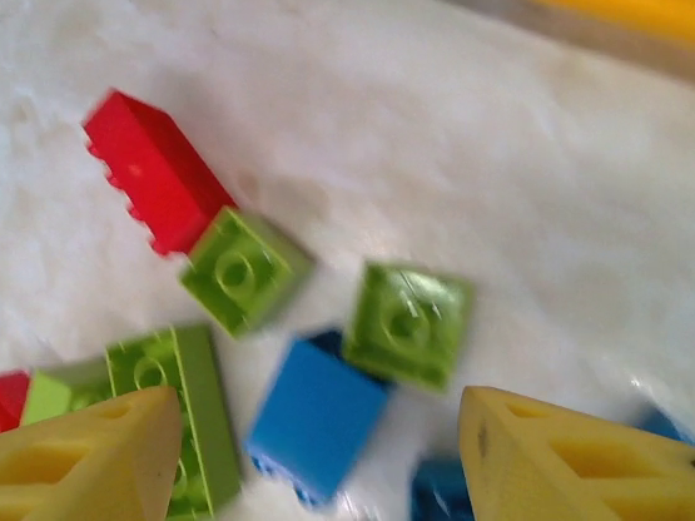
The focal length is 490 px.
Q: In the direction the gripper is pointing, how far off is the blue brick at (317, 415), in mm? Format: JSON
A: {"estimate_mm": 33}
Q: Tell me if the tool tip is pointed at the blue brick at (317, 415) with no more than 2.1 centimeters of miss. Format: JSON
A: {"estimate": false}
